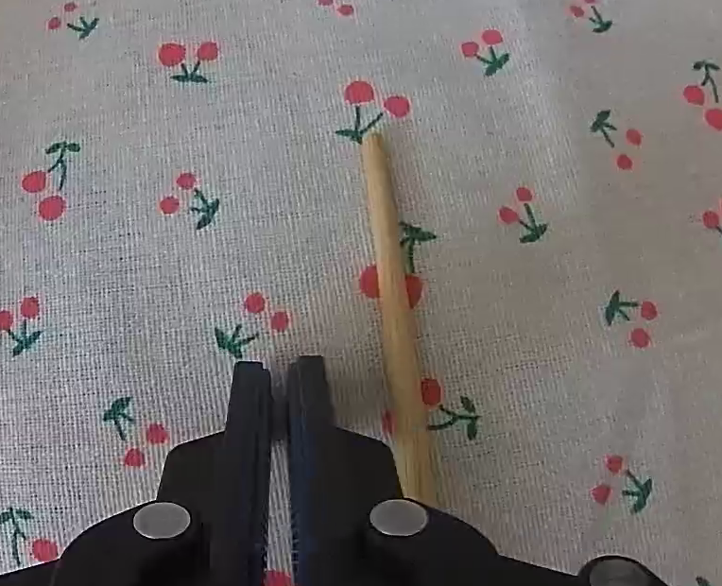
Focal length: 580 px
Input: In the actual world, the surface at (405,270) is how far from the surface at (131,241)?
Output: About 55 millimeters
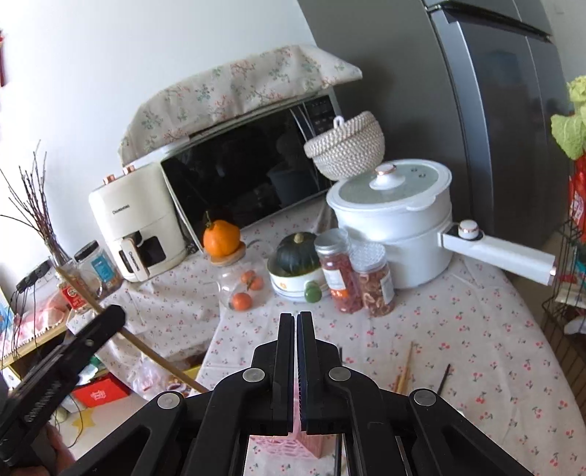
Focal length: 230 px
Input: In the actual world, the surface at (378,313) is how far from the surface at (486,66)?
Output: About 585 millimeters
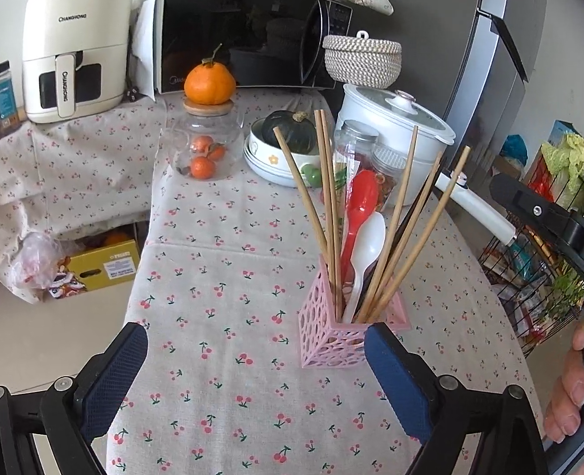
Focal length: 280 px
Input: In the actual world, the surface at (129,371) is how far from the surface at (329,346)?
Output: About 181 millimeters
